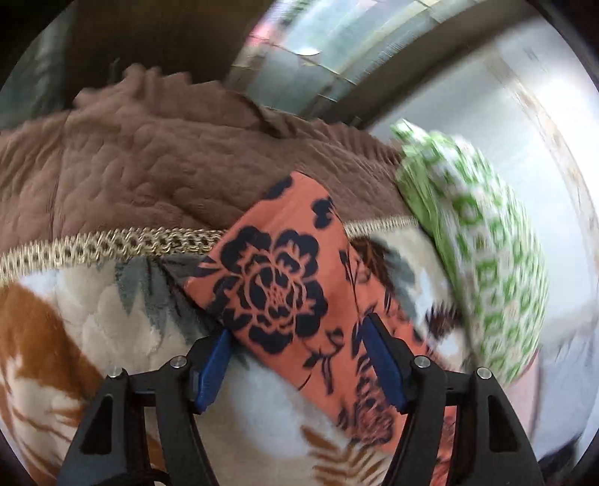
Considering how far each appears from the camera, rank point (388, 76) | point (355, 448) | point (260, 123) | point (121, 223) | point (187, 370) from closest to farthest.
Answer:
1. point (187, 370)
2. point (121, 223)
3. point (355, 448)
4. point (260, 123)
5. point (388, 76)

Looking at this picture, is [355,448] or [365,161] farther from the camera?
[365,161]

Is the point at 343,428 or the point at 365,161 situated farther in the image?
the point at 365,161

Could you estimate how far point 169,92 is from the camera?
0.110 m

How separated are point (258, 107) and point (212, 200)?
0.344 feet

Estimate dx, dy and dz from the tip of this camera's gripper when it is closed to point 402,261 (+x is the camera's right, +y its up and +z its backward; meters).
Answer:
(0.129, 0.027, -0.133)

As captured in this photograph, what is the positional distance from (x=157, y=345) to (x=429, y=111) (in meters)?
1.032

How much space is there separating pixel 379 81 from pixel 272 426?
93.9 cm

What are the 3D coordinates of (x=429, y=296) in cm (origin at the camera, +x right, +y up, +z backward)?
(19.0, -5.9, -29.1)

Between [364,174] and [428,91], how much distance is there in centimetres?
79.5

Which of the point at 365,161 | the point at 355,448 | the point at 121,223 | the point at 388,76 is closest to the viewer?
the point at 121,223

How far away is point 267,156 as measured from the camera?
172 millimetres

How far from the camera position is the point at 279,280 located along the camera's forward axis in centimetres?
11.9

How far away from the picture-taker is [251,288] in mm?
113

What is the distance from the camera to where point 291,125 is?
0.634 feet

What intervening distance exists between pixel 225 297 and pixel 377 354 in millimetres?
76

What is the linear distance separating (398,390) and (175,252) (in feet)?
0.384

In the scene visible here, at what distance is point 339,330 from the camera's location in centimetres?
13.0

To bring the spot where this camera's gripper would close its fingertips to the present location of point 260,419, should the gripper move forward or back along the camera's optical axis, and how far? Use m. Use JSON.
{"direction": "back", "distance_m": 0.027}

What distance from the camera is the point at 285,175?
0.179m

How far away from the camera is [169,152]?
4.39 inches

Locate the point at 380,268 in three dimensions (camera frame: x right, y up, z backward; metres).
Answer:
(0.085, -0.013, -0.228)

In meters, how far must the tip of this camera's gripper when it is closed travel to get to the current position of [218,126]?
0.146

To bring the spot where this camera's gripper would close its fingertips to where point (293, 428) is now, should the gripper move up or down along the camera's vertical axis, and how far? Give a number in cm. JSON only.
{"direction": "down", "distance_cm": 7.3}

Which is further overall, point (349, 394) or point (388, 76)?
point (388, 76)

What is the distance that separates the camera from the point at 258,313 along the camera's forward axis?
0.372 feet

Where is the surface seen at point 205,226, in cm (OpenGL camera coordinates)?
(-5.2, 1.7, -12.1)
